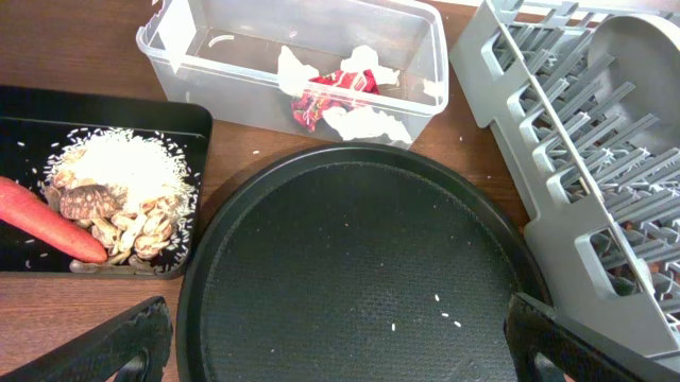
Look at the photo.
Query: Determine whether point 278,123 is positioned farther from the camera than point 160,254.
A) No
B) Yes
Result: B)
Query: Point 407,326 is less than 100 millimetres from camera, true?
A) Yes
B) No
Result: B)
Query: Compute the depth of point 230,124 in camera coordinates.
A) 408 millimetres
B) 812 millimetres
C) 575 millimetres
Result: A)
